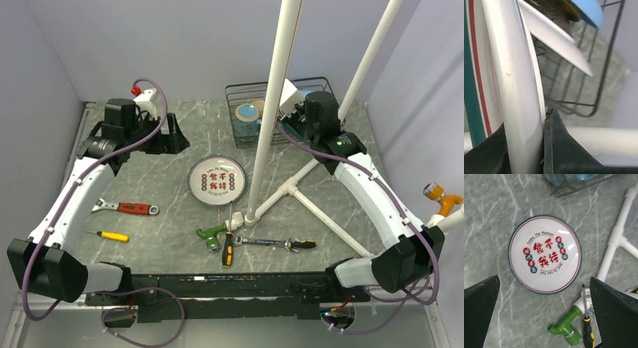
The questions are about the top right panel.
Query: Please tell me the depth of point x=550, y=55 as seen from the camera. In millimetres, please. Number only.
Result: 540
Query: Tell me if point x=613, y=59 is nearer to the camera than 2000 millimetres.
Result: yes
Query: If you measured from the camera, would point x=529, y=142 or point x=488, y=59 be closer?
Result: point x=529, y=142
